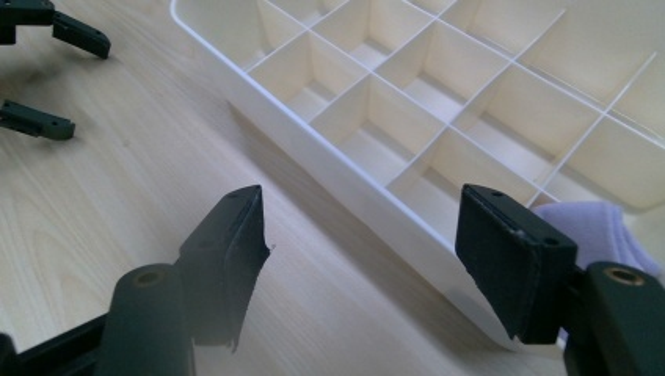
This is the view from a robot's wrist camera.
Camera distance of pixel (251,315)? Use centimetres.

Depth: 19.7 centimetres.

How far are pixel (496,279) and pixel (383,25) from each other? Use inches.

It comes to 9.3 inches.

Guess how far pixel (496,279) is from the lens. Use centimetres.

Depth: 8.0 centimetres.

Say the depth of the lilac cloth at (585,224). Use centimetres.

14.5 centimetres from the camera.

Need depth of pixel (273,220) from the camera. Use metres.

Around 0.221 metres.

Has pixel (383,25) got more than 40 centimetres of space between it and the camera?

No

